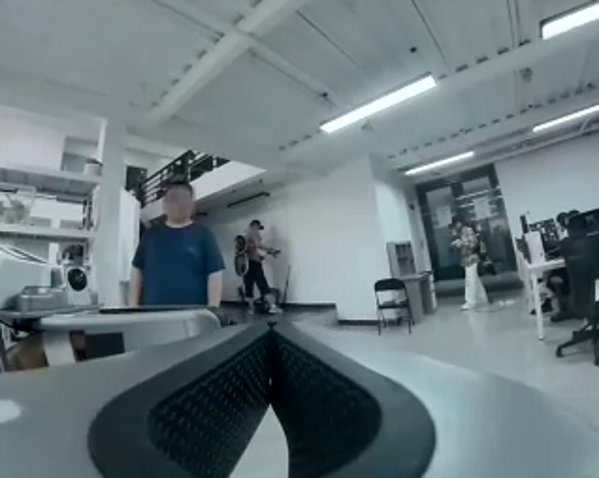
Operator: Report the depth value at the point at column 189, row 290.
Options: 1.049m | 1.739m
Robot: 1.739m
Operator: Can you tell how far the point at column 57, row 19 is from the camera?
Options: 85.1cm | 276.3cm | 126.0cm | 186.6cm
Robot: 126.0cm
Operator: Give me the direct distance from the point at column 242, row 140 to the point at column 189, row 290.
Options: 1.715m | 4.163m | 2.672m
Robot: 2.672m
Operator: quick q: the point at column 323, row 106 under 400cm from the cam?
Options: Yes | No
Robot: Yes
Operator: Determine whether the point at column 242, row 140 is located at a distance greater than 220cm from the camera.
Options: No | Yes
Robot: Yes
